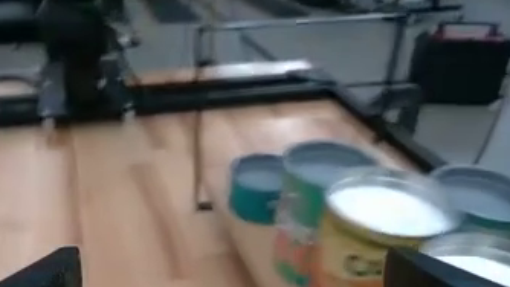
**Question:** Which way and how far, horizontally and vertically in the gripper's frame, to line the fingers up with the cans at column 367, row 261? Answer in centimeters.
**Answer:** 8cm right, then 7cm down

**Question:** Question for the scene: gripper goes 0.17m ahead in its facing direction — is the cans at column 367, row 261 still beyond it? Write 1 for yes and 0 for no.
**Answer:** 0

